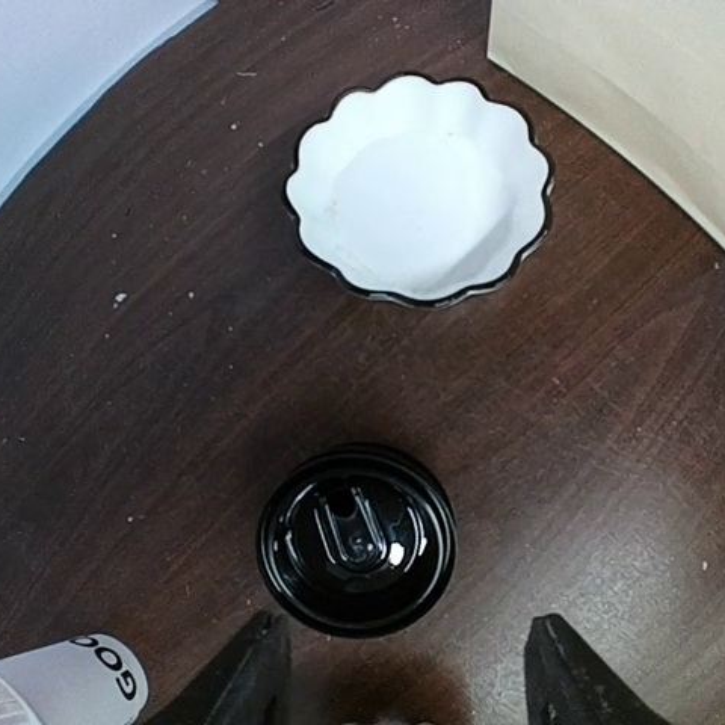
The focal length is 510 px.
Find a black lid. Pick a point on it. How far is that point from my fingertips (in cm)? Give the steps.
Where the fingertips would meet: pixel (408, 641), depth ≈ 9.3 cm
Black lid: pixel (357, 532), depth ≈ 22.8 cm
Forward = object depth - fingertip depth = 22.8 - 9.3 = 13.5 cm
Right of the fingertips ≈ -2.2 cm
Down from the fingertips ≈ 1.9 cm
Straight-line distance = sqrt(forward^2 + right^2 + down^2) = sqrt(13.5^2 + (-2.2)^2 + 1.9^2) = 13.8 cm
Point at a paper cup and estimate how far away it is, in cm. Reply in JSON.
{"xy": [89, 680], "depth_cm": 21.2}
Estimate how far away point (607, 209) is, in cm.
28.1
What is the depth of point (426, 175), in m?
0.281
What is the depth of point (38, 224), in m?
0.313
